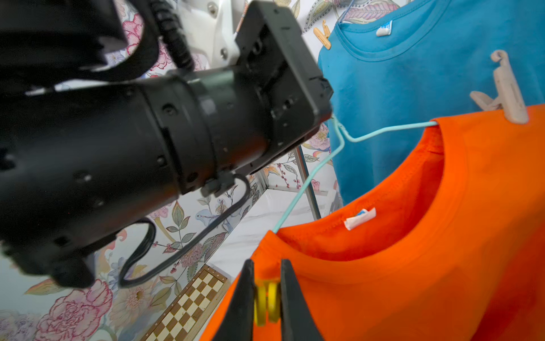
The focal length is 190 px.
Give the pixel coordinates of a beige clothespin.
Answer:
[509, 95]

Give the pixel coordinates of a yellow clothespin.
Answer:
(267, 301)

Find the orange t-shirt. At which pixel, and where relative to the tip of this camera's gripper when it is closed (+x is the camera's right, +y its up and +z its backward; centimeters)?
[412, 281], offset (10.9, -3.1, -4.7)

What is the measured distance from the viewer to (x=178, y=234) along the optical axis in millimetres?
681

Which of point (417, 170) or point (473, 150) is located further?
point (417, 170)

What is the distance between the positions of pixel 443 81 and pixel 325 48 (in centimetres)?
23.1

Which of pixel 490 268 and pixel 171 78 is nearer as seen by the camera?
pixel 171 78

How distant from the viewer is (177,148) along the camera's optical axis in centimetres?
7.5

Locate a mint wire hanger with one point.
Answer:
(386, 130)

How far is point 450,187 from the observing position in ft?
0.508

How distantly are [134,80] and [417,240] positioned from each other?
20.8 centimetres

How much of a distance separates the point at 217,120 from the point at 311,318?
0.255 ft

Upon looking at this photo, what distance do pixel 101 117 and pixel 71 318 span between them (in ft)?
2.312

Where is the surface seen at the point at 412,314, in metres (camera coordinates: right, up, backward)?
(0.108, -0.104, -0.141)

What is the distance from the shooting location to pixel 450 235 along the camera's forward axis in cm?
14.6

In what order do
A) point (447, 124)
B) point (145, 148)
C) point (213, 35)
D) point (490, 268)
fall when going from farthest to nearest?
point (447, 124) → point (490, 268) → point (213, 35) → point (145, 148)

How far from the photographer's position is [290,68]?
0.088m

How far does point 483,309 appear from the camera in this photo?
13.8 centimetres

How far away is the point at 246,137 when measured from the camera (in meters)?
0.093

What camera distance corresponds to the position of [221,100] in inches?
3.47

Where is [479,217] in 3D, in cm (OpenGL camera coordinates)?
(16.2, -3.8, -14.5)
